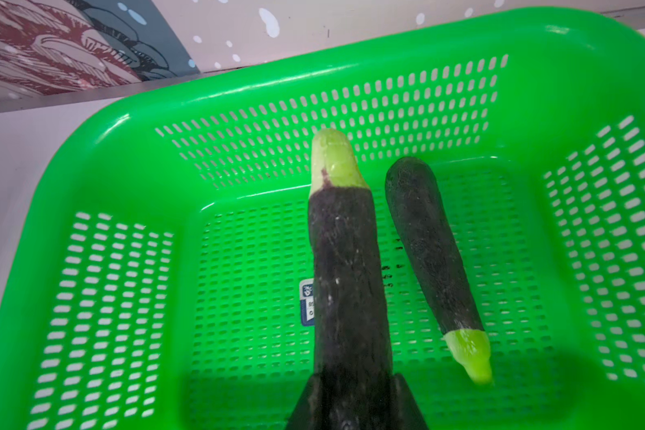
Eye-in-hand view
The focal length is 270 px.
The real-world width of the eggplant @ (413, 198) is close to 33 millimetres.
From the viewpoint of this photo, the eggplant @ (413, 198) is 199 millimetres away.
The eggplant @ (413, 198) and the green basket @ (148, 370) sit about 234 millimetres from each other.
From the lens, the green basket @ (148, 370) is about 208 millimetres away.
